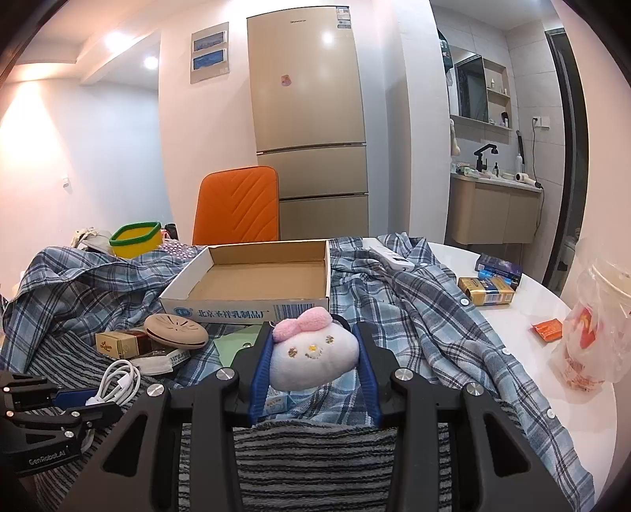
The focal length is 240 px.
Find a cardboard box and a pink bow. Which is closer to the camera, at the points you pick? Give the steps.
Cardboard box: pixel (266, 281), depth: about 40.1 cm
Pink bow: pixel (314, 319), depth: about 10.7 cm
Compare the depths: 10.7 < 40.1
Closer to the camera: pink bow
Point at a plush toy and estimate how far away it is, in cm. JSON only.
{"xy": [314, 351], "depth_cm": 9.6}
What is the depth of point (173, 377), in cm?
21.1
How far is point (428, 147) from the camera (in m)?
1.06
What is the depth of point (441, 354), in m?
0.22
